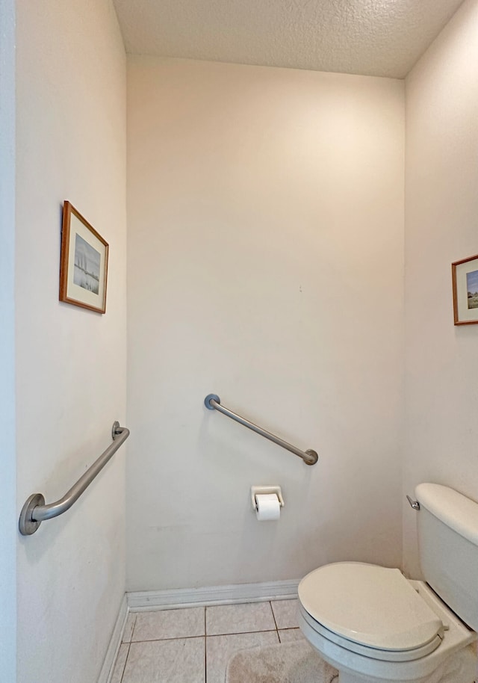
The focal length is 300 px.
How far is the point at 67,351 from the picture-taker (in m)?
0.83

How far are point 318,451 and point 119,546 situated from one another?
0.99m

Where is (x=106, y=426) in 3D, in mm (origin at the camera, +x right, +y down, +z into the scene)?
(-499, 319, 1147)

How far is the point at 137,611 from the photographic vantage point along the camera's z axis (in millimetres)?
1412

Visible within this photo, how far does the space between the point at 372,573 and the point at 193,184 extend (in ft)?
5.80

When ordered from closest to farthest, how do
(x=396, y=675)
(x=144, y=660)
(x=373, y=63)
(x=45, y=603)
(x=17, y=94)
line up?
(x=17, y=94), (x=45, y=603), (x=396, y=675), (x=144, y=660), (x=373, y=63)

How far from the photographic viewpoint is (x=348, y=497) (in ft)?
4.98

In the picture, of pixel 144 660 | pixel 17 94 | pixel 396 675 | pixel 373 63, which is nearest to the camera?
pixel 17 94

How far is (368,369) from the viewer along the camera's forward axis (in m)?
1.52

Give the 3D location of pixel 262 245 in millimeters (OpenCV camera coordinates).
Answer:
(112, -458, 1454)

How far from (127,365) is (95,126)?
917 mm

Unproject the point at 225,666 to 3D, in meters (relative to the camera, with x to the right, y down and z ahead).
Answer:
(-0.05, 1.25, 1.17)

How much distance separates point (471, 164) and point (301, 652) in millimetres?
2018

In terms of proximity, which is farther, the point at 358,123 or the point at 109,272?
the point at 358,123

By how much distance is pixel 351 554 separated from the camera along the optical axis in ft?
5.01

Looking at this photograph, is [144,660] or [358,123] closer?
[144,660]

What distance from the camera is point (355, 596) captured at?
1.03 m

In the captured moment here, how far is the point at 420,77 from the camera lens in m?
1.41

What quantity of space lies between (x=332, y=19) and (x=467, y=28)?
0.51m

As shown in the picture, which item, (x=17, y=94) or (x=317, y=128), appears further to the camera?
(x=317, y=128)

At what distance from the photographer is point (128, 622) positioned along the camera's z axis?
1359mm

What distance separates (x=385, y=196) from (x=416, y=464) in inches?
51.6

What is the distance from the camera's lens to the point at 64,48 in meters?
0.80
